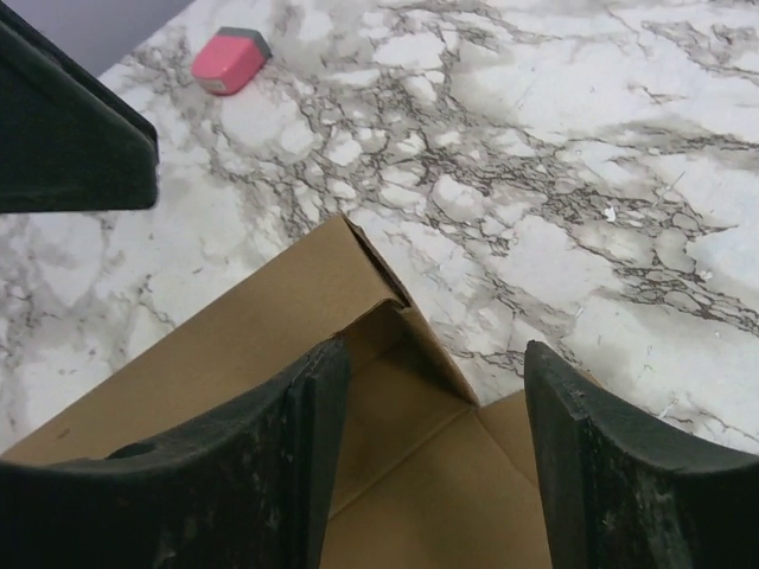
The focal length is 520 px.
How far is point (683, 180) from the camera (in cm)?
26.2
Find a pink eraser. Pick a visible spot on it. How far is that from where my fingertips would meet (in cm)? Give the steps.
Where the fingertips would meet: at (434, 353), depth: about 14.9 cm
Pink eraser: at (234, 53), depth: about 38.2 cm
Forward = object depth - fingertip depth = 38.2 - 14.9 = 23.3 cm
Right of the fingertips: about -15.8 cm
Down from the fingertips: about -19.4 cm
Distance = sqrt(forward^2 + right^2 + down^2) = sqrt(23.3^2 + (-15.8)^2 + (-19.4)^2) = 34.2 cm
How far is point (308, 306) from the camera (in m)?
0.159
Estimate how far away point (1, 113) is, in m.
0.081
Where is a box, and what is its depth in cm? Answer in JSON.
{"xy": [437, 497], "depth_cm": 21.2}
